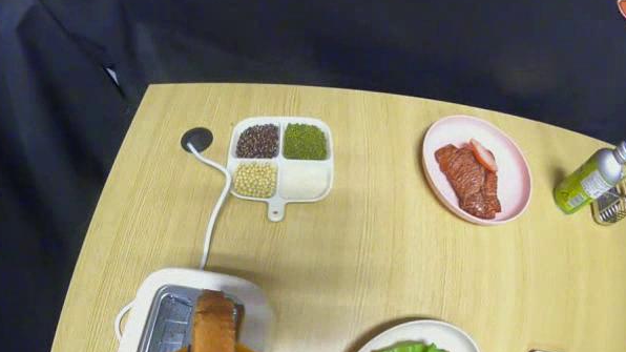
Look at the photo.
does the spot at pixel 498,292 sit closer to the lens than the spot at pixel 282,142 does yep
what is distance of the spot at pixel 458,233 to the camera I'd say 48.1 centimetres.
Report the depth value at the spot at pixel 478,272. Roughly 44.6 centimetres.
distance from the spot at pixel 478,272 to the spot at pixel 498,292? Best guess: 5.0 centimetres.
